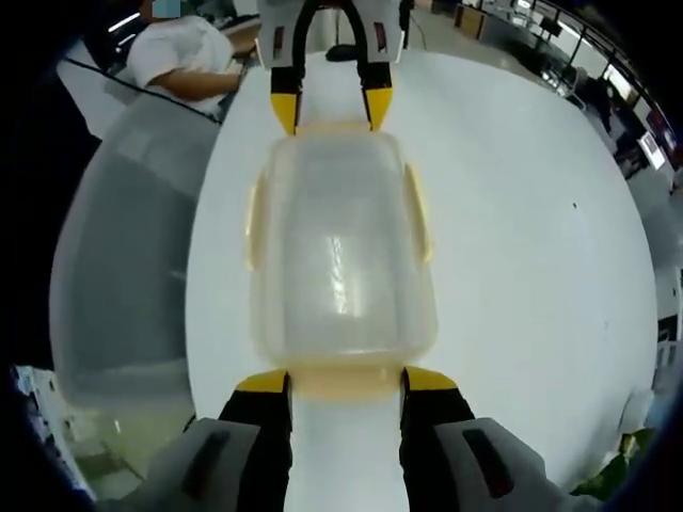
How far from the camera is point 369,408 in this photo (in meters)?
0.178

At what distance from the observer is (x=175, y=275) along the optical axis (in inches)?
9.40

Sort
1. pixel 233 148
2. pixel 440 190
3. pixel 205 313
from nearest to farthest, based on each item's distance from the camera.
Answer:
pixel 205 313, pixel 440 190, pixel 233 148

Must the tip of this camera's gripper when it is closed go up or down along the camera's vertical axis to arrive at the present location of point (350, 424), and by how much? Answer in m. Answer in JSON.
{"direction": "down", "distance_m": 0.098}

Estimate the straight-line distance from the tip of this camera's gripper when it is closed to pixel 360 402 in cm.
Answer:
9.2

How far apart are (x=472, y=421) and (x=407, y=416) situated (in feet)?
0.083

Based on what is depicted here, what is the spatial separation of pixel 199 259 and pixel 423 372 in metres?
0.260

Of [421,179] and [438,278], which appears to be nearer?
[438,278]

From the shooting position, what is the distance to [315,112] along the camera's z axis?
287 millimetres

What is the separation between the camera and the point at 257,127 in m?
0.288

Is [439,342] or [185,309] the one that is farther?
[185,309]

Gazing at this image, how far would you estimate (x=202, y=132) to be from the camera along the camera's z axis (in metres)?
0.282

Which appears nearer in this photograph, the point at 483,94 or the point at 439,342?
the point at 439,342

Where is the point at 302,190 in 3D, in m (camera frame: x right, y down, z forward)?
(-0.041, -0.069, 0.208)

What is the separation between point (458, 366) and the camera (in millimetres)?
182

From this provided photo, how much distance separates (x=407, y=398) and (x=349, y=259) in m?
0.121

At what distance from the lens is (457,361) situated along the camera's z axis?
18.4cm

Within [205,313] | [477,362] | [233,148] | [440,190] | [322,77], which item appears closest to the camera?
[477,362]

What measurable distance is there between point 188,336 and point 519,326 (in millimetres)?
375

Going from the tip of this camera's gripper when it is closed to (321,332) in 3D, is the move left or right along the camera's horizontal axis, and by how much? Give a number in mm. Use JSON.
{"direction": "left", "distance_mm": 29}

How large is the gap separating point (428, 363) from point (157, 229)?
13.93 inches

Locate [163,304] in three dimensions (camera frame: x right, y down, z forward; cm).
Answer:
(-22.6, 5.3, 21.1)

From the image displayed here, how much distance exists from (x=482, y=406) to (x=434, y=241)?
18.7cm

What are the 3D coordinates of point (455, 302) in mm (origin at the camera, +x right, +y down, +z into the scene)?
(108, 39, 200)

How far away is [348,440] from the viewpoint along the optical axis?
16.9 cm

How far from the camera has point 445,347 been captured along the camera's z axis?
0.189m

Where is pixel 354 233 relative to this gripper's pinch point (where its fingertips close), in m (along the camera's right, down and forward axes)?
(-0.003, -0.080, 0.063)
